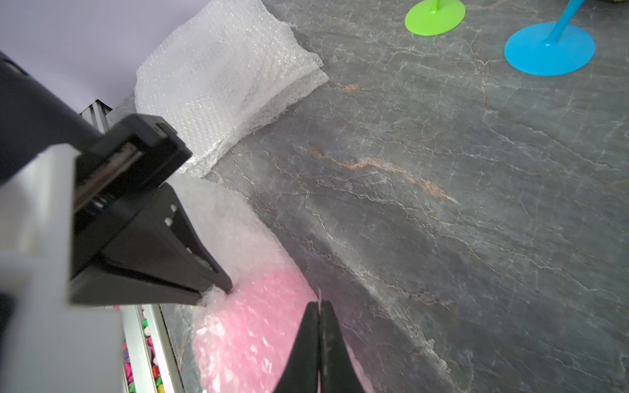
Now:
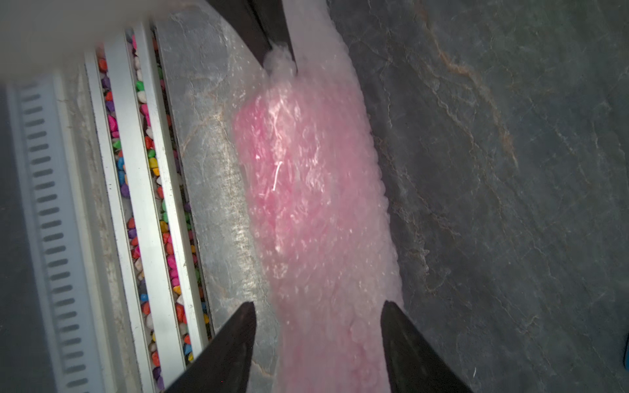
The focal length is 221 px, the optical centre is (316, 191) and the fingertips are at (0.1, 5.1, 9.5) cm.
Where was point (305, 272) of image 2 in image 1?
out of view
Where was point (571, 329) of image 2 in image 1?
out of view
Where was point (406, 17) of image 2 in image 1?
[306, 159]
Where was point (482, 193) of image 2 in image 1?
[443, 246]
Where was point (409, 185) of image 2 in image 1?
[374, 279]
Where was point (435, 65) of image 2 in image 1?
[341, 174]
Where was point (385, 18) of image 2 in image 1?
[292, 169]
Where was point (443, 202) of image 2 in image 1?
[414, 276]
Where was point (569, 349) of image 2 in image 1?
out of view
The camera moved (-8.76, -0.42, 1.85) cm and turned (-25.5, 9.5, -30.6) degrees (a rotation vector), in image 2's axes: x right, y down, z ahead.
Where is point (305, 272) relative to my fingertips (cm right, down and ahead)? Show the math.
Match in image 1: out of view, so can't triangulate
Depth by eye: about 13.3 cm
Right of the camera: about -0.7 cm
Down from the camera: about 4.6 cm
From the fingertips = (right, down, depth) - fingertips = (-0.7, 4.6, 13.3) - (0.1, 5.1, 9.5) = (-0.8, -0.5, 3.8) cm
Between the fingers? no
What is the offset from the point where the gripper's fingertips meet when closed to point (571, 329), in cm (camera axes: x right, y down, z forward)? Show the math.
Match in image 1: out of view, so can't triangulate
Depth by eye: about 20.0 cm
Right of the camera: about 23.2 cm
Down from the camera: about 11.8 cm
From the fingertips = (right, down, depth) - fingertips = (23.2, 11.8, 20.0) - (0.1, 5.1, 9.5) = (23.1, 6.7, 10.5) cm
Between the fingers? no
